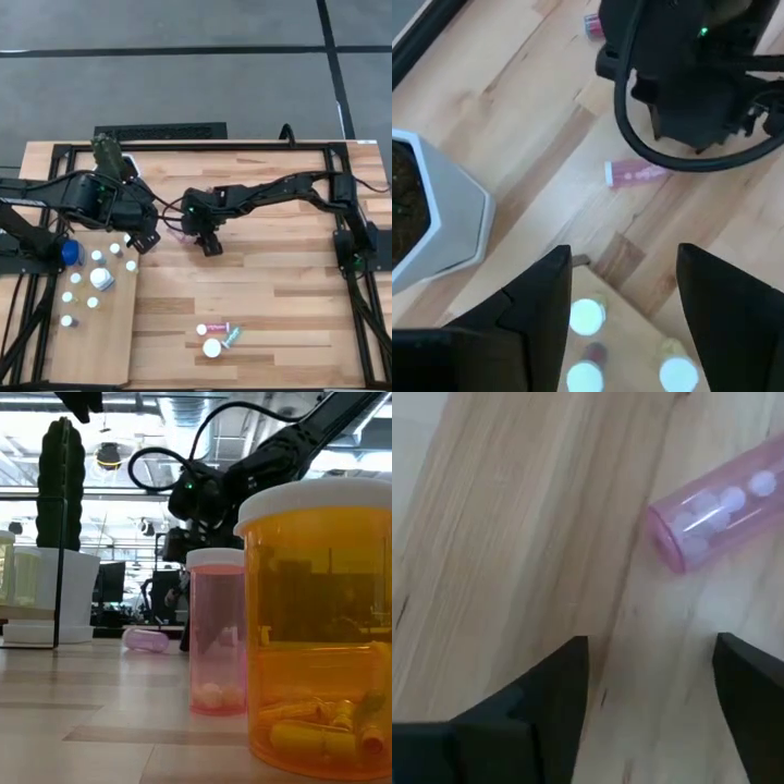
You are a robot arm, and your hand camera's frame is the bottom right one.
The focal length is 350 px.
Q: Distance of the pink bottle at (760, 489) from camera < 2.6 inches? (Y/N)
A: N
Q: Distance of the surface at (570, 560) from camera < 2 inches? (Y/N)
A: N
Q: Distance of the surface at (595, 652) from camera < 8.1 inches? (Y/N)
A: Y
Q: Distance of the surface at (576, 520) from camera < 2 inches? (Y/N)
A: N
Q: Distance of the surface at (650, 523) from camera < 2.1 inches? (Y/N)
A: N
Q: Distance of the surface at (567, 564) from camera < 7 inches? (Y/N)
A: Y
Q: what is distance of the surface at (425, 679) to the camera
A: 4.3 inches
